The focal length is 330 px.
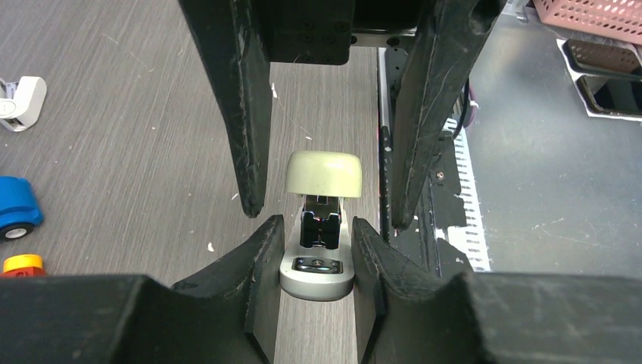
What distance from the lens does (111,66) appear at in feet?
1.43

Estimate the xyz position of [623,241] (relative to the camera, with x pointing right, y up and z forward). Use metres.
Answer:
(0.417, -0.081, 0.446)

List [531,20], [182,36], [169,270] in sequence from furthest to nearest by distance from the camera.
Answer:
[531,20] → [182,36] → [169,270]

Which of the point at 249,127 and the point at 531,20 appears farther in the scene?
the point at 531,20

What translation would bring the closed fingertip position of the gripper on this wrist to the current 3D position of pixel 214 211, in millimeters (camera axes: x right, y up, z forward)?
(-118, -15, 222)

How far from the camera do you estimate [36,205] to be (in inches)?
12.96

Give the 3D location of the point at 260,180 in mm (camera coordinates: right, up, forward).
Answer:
(-24, 1, 130)

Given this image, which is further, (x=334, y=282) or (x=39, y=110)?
(x=39, y=110)

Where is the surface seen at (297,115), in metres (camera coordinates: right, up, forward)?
(-0.033, 0.092, 0.450)

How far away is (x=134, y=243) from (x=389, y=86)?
1.295ft

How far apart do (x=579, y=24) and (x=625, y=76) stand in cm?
13.0

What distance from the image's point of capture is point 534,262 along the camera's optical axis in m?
0.41

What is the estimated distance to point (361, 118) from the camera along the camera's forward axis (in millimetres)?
467

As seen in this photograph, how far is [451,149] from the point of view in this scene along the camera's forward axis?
1.525 ft

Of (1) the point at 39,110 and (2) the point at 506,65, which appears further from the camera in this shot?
(2) the point at 506,65

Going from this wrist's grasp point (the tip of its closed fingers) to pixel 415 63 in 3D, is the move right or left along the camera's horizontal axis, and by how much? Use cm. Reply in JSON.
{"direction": "right", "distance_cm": 3.6}

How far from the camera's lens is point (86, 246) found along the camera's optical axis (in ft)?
1.09

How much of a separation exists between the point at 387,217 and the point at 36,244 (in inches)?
14.87

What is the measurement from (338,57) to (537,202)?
0.43 m

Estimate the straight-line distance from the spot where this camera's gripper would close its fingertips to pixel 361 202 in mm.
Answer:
264

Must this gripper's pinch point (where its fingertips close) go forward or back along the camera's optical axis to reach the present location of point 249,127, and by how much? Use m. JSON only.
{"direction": "back", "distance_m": 0.034}

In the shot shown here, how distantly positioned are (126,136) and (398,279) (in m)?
0.41

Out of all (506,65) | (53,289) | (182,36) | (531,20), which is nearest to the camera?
(53,289)

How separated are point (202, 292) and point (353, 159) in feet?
0.23

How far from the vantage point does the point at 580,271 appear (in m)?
0.41

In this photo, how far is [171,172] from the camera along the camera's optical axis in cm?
38.4

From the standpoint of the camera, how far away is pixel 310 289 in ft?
0.39
